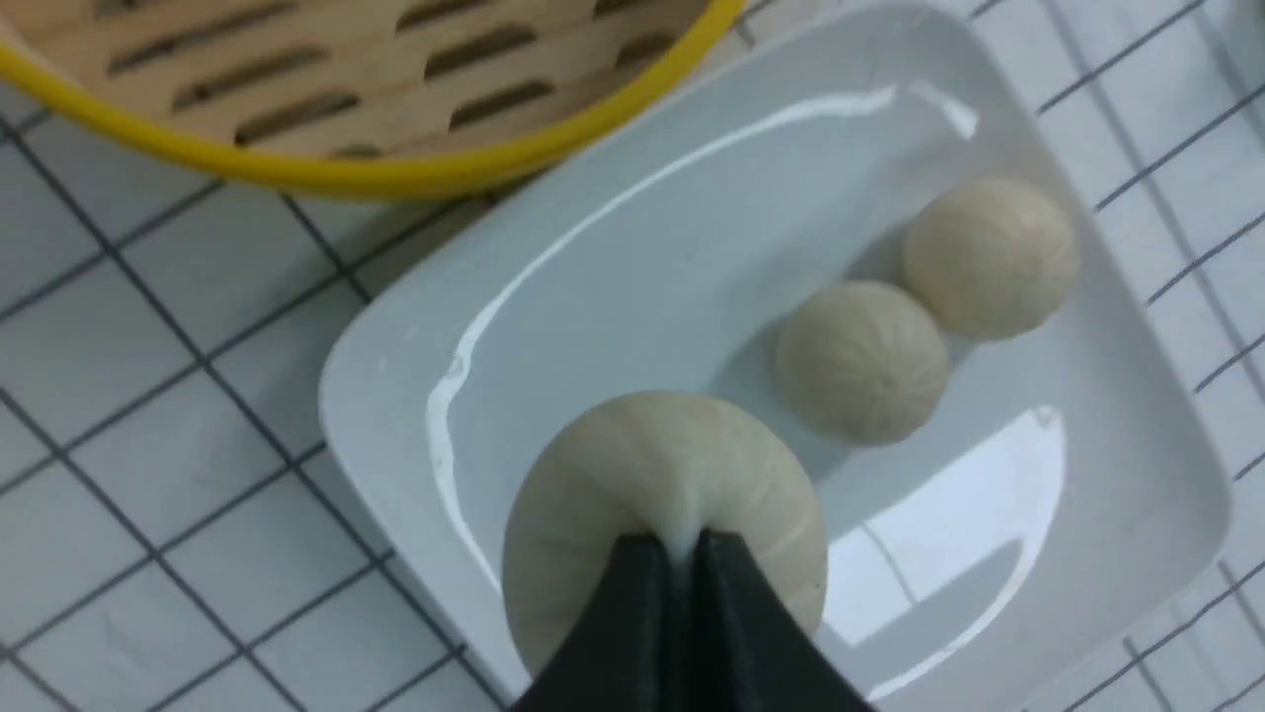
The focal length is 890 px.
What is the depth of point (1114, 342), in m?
0.31
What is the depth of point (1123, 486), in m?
0.32
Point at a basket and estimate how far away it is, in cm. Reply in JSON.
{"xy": [353, 97], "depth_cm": 23.2}
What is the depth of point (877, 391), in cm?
25.7
